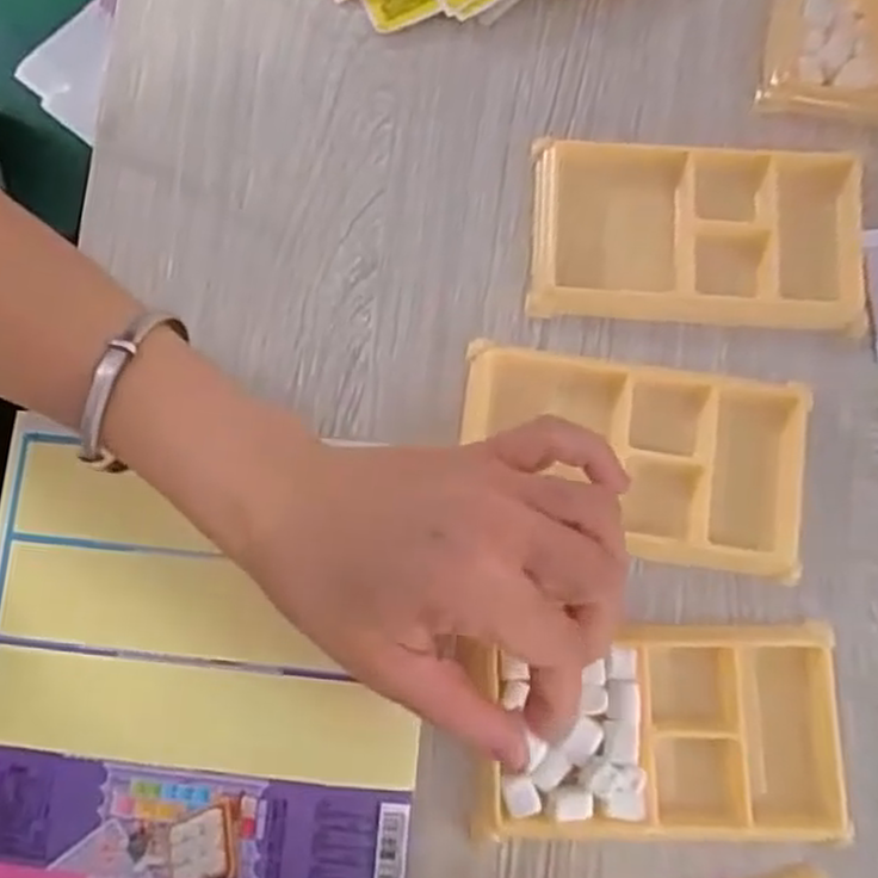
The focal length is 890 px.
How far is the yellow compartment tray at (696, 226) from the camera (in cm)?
37.6
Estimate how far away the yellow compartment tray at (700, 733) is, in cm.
33.5
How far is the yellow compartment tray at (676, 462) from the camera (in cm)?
35.7
